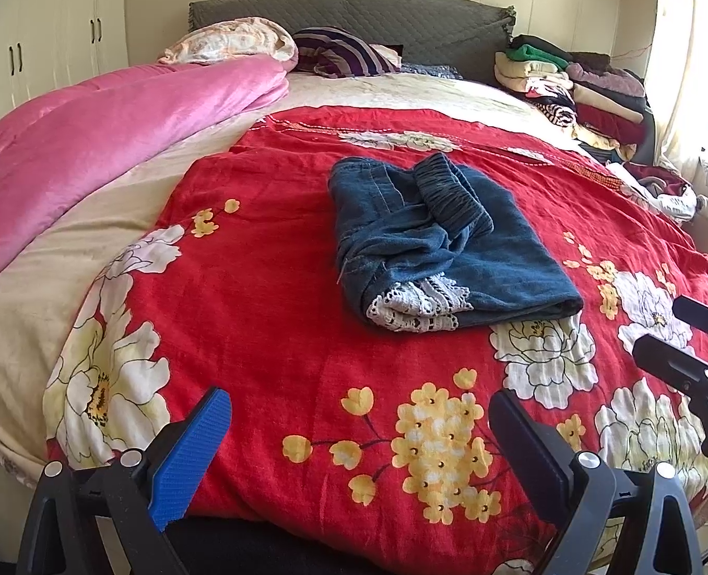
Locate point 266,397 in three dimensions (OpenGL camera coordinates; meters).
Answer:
(-0.053, -0.065, -0.178)

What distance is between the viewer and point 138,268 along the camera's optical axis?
22.8cm

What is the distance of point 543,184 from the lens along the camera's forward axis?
0.437m

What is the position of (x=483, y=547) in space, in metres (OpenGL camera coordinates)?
(0.072, -0.144, -0.125)

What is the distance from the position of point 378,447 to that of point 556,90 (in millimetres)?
1867

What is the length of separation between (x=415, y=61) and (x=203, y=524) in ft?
7.165

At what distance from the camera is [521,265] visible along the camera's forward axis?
0.815 ft

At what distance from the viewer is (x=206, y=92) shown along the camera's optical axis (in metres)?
0.572

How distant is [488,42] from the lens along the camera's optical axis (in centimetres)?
145.6

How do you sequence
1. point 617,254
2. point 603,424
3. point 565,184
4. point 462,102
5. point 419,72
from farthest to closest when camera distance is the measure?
point 419,72
point 462,102
point 565,184
point 617,254
point 603,424

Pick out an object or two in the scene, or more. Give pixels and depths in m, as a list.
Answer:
- elastic waistband (459,195): 0.217 m
- pants (446,241): 0.216 m
- red floral blanket (268,292): 0.235 m

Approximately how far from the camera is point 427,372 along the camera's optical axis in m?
0.194

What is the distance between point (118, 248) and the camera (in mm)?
296

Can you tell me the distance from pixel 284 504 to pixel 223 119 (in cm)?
79.1

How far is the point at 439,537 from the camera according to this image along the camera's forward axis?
0.131 metres

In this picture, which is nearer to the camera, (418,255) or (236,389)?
(236,389)

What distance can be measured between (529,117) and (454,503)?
1.274 m

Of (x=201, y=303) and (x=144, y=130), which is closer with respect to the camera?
(x=201, y=303)
